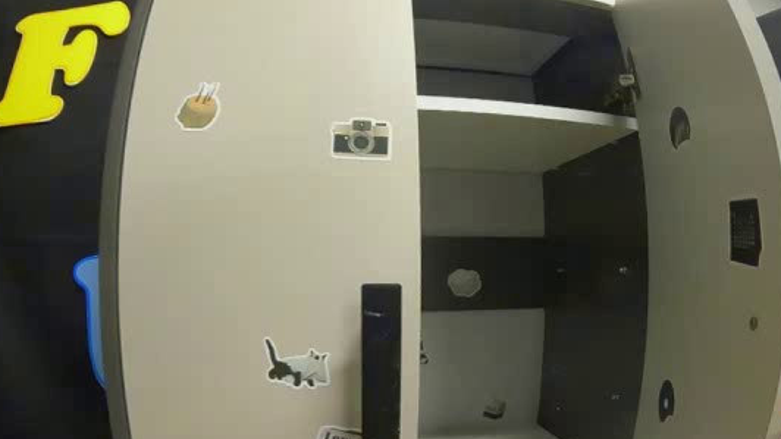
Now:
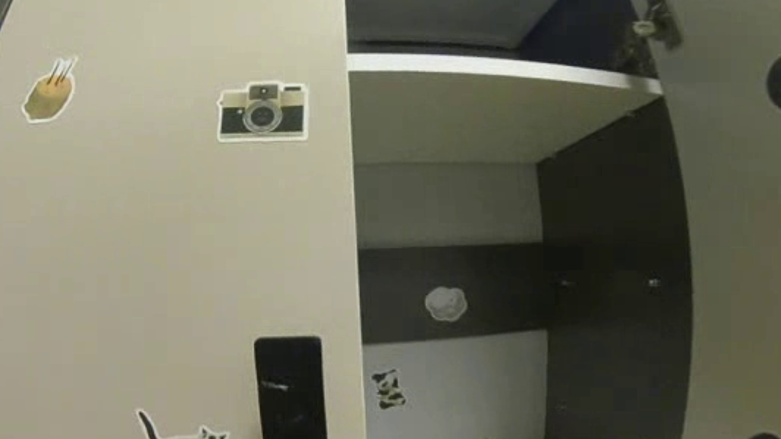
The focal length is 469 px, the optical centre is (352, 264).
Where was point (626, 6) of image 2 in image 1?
[617, 57]
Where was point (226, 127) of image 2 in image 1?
[337, 148]
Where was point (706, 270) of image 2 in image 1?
[658, 261]
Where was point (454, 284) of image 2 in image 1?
[471, 267]
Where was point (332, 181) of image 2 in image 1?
[407, 192]
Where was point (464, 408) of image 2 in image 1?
[476, 369]
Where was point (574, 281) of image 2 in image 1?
[568, 269]
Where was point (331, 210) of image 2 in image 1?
[404, 208]
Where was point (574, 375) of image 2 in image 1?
[565, 344]
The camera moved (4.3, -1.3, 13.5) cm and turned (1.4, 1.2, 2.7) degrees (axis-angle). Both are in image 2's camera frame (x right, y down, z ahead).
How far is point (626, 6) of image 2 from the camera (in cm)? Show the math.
In image 1: (617, 57)
Lens distortion: too large to triangulate
Depth by eye ≈ 29.7 cm
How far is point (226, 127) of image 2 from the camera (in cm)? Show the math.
In image 1: (337, 148)
Lens distortion: too large to triangulate
Depth by eye ≈ 24.2 cm
